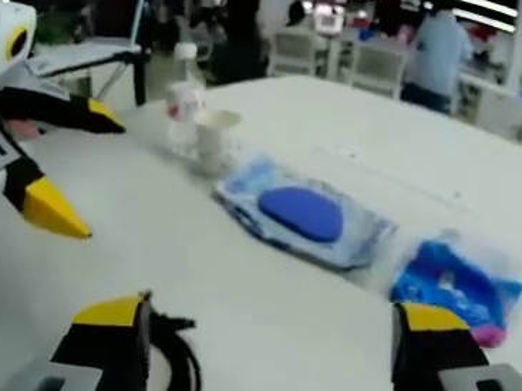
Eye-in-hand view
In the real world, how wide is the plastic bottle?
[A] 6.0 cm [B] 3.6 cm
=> [A]
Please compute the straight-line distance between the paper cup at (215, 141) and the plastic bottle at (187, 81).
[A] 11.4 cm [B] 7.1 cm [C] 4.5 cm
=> [A]
